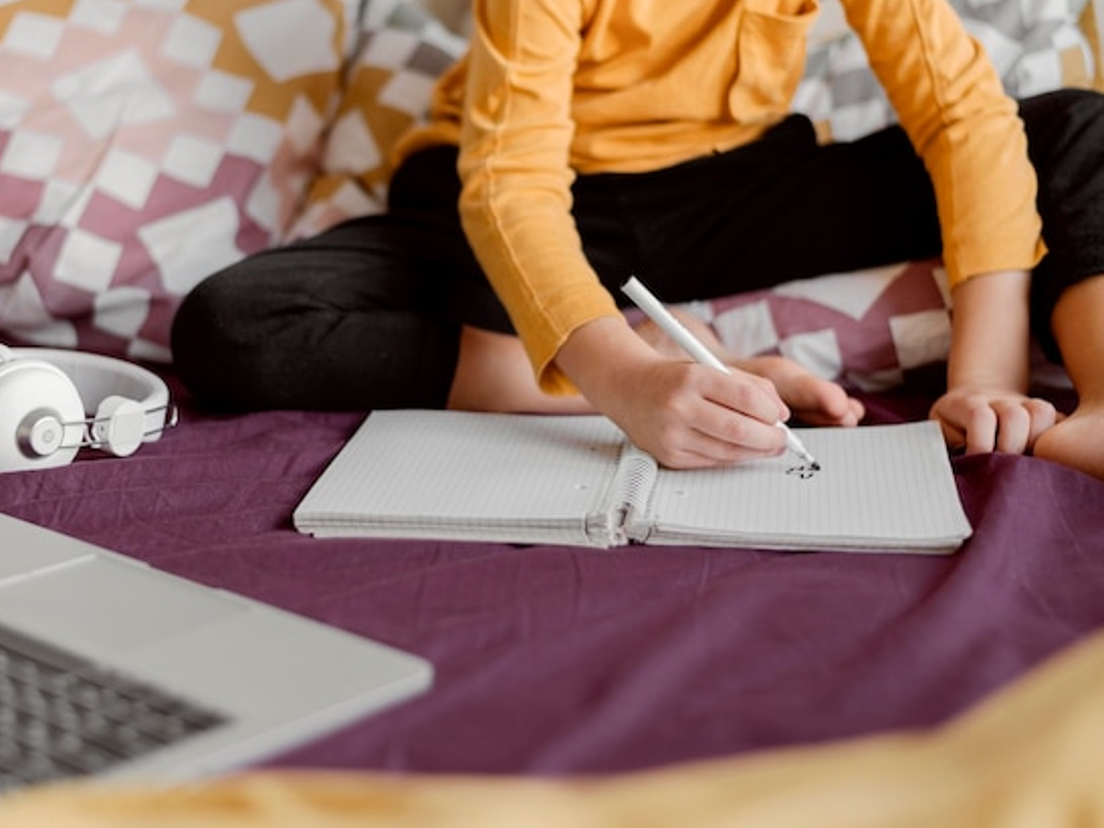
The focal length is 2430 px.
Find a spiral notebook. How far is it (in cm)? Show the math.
Position in the image: (632, 489)
Edge pixels: (317, 483), (959, 501)
Size in pixels = sqrt((959 - 317)**2 + (501 - 483)**2) = 642 px
Actual size ~ 34.9 cm
Depth = focal length * actual size / size in pixels = 2430 * 34.9 / 642 = 132.1 cm
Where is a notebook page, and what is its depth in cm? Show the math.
Position in the image: (469, 479)
Edge pixels: (303, 499), (614, 467)
Size in pixels = sqrt((614 - 303)**2 + (499 - 467)**2) = 313 px
Actual size ~ 17.4 cm
Depth = focal length * actual size / size in pixels = 2430 * 17.4 / 313 = 135.1 cm
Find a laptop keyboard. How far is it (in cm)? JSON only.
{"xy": [71, 711], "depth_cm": 102.0}
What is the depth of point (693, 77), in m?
1.630
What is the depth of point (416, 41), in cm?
188.5
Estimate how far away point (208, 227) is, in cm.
176.8
